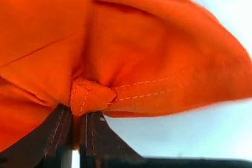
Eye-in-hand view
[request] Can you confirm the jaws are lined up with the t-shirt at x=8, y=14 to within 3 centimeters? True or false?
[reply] false
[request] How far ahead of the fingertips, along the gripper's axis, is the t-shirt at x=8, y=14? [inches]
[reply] 0.9
